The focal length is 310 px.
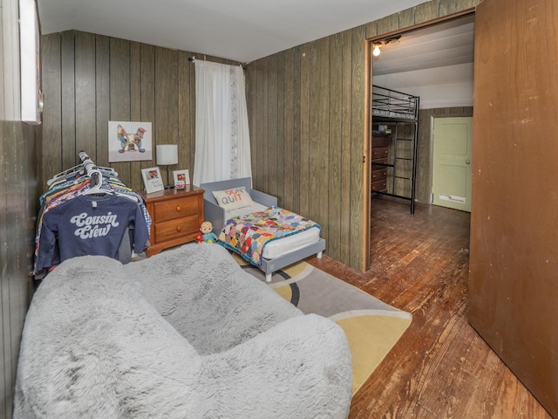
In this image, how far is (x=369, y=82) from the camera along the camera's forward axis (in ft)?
9.59

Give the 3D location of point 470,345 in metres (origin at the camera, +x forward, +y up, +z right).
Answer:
(2.04, -0.89, 1.26)

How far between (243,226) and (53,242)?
66.9 inches

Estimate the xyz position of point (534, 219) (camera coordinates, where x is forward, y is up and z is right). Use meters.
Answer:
(1.59, -0.05, 1.32)

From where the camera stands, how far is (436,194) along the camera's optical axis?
19.3 feet

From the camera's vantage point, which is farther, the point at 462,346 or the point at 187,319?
the point at 462,346

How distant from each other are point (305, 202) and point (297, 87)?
4.40 feet

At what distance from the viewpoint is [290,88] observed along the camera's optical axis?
3.70 m

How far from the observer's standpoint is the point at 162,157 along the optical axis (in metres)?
3.59

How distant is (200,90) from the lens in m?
3.95

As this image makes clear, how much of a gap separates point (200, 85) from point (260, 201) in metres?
1.68

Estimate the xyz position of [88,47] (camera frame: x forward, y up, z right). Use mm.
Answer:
(3117, 1629, -1918)

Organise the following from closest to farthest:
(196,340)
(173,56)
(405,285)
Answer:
(196,340) → (405,285) → (173,56)

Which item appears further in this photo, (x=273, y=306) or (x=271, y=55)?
(x=271, y=55)

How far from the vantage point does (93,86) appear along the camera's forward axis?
3201 mm

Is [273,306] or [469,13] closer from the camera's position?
[273,306]

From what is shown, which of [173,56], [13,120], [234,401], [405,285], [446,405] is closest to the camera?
[234,401]

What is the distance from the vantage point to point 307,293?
2695 millimetres

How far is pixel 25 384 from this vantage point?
0.69m

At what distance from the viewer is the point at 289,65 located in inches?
145

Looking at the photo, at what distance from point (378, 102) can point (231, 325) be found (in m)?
5.53

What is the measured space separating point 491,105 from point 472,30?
6.21ft

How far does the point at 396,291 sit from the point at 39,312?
8.43 ft
